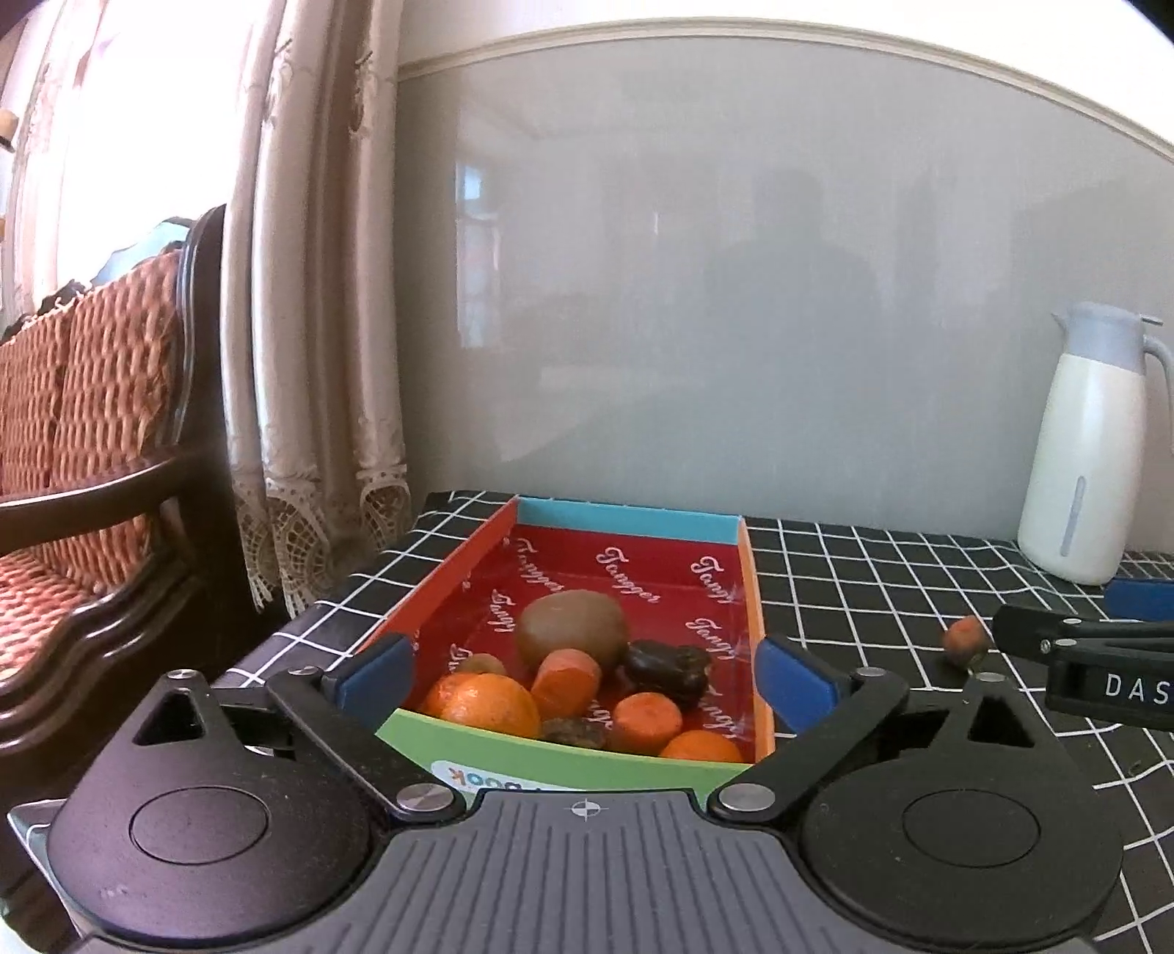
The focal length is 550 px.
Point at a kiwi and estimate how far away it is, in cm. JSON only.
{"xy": [585, 621], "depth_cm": 26.9}
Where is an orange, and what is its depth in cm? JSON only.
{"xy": [495, 704], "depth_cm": 18.6}
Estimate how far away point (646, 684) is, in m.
0.245
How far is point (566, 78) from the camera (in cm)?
45.5
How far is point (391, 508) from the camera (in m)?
0.592
